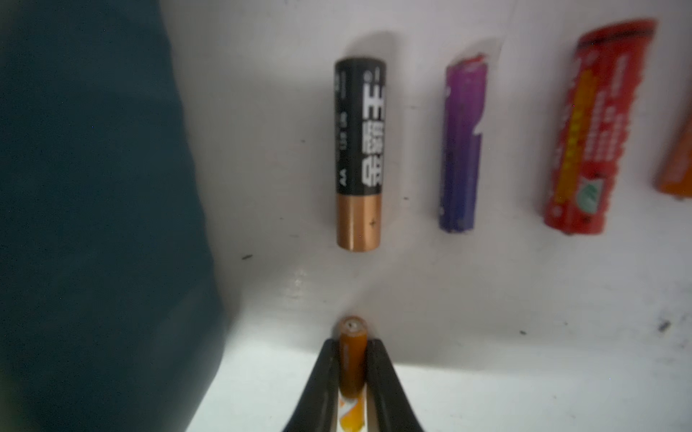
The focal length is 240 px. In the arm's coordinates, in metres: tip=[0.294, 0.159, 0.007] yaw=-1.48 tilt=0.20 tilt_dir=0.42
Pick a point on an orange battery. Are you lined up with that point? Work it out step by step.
Orange battery: at (351, 359)
Where the gripper would land: (347, 353)
Offset right in the picture ≈ 0.003 m
Offset up in the picture ≈ 0.007 m (measured parallel to the ground, though from here the point appears below the landing spot)
Picture right, in the arm's axes = (cos(yaw), sin(yaw)) = (cos(-1.48), sin(-1.48)) = (0.091, -0.996)
Picture up, in the arm's axes = (-sin(yaw), cos(yaw)) = (0.996, 0.091)
Move = offset right * picture right + offset up * picture up = 0.003 * (0.091, -0.996) + 0.007 * (0.996, 0.091) = (0.007, -0.002) m
Goal = tip + move = (0.294, 0.159) + (0.007, -0.002) = (0.301, 0.157) m
Distance to move = sqrt(0.007^2 + (-0.002)^2) = 0.007 m
Lined up (within 0.02 m)? 0.007 < 0.02, so yes
